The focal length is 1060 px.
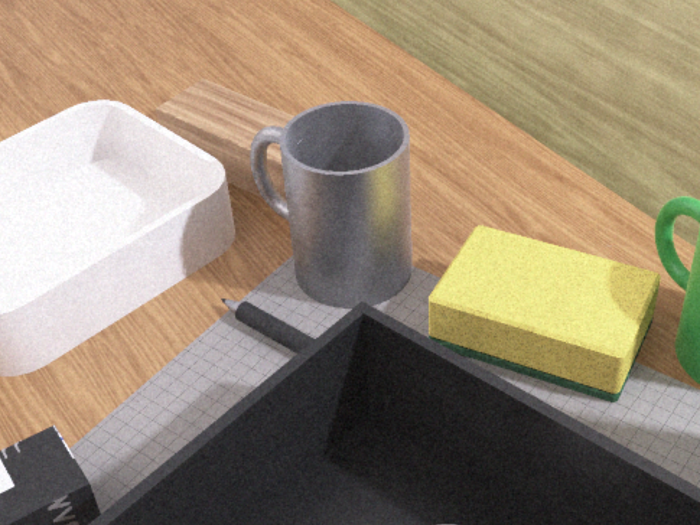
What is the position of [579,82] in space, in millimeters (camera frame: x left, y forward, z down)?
(-224, 1047, -175)

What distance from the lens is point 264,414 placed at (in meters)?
0.47

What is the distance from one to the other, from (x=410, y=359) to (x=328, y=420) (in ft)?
0.18

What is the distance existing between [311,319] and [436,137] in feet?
0.65

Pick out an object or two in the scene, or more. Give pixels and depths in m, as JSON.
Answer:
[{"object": "tray", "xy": [52, 227], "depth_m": 0.685}, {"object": "mug", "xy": [342, 208], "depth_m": 0.567}, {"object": "sponge", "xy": [544, 312], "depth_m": 0.552}]

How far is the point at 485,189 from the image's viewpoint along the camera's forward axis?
695 mm

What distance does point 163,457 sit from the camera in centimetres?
53.8

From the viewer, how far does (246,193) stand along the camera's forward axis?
706 millimetres

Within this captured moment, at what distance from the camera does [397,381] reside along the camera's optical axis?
1.686 ft

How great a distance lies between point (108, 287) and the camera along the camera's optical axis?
1.979ft

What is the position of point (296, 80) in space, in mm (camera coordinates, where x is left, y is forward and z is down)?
(40, 811, -137)

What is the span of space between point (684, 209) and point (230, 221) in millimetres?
269

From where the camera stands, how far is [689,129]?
37.16 inches

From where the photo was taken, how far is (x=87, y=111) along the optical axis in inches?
28.10
